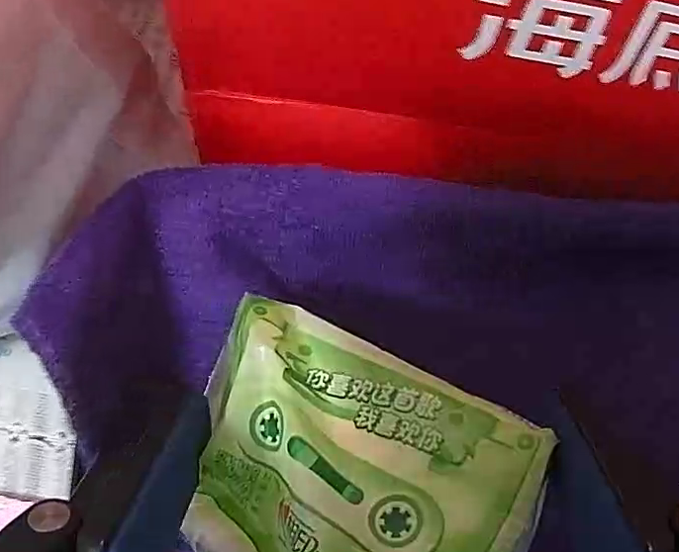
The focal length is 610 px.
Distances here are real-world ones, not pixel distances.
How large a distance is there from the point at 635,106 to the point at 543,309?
65 mm

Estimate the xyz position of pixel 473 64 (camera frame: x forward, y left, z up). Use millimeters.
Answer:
(128, -30, 47)

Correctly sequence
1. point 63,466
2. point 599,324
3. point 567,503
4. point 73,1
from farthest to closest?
1. point 599,324
2. point 63,466
3. point 73,1
4. point 567,503

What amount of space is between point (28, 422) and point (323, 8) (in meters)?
0.136

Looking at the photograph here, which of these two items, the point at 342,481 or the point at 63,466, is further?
the point at 63,466

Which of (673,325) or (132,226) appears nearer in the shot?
(132,226)

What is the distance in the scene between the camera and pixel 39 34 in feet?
0.402

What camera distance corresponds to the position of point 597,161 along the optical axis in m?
0.156

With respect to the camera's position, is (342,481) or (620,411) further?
(620,411)

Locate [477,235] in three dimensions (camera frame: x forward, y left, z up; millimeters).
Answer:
(161, -37, 11)

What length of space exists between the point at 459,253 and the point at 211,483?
0.289ft

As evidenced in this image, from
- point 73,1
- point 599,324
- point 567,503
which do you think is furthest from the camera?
point 599,324

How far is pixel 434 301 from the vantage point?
0.542 ft

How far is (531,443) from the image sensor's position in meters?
0.106

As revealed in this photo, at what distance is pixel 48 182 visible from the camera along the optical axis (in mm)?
143

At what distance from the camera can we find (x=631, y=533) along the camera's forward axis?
0.072 meters

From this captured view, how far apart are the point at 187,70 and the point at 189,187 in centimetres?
3.0

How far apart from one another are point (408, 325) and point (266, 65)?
0.078 m

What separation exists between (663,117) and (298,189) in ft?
0.317

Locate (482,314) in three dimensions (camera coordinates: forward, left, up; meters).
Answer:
(0.169, -0.040, -0.011)

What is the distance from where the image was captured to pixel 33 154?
0.136 meters

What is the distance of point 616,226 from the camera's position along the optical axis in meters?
0.162

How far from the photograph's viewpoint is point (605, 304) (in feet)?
0.568
